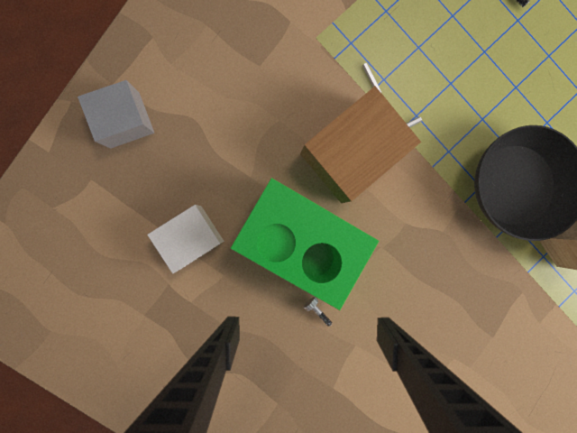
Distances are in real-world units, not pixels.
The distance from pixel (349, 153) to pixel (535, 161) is 19.6 centimeters.
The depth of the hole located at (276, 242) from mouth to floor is 0.4 centimeters.
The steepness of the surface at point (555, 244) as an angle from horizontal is 90 deg.
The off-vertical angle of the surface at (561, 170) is 39 deg.
